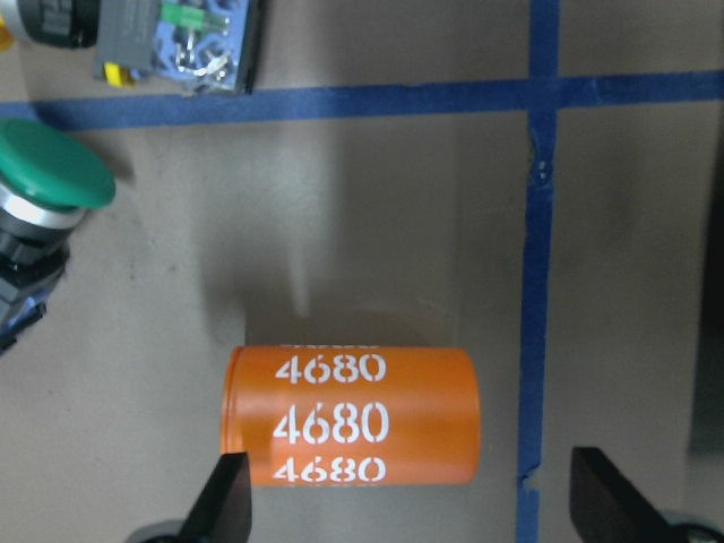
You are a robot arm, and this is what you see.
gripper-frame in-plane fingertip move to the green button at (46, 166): 10.3 cm left, 8.9 cm up
